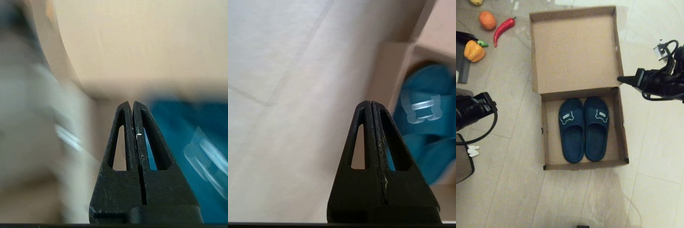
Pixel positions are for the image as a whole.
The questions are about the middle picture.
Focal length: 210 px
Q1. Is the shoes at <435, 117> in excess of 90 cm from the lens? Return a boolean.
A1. false

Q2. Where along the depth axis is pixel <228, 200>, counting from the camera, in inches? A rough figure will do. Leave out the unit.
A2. 17

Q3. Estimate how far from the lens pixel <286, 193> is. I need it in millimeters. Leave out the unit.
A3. 459

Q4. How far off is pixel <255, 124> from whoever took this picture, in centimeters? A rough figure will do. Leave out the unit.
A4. 40

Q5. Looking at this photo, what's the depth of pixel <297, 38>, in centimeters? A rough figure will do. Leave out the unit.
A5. 37

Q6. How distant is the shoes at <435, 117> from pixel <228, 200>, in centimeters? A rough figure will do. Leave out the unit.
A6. 45

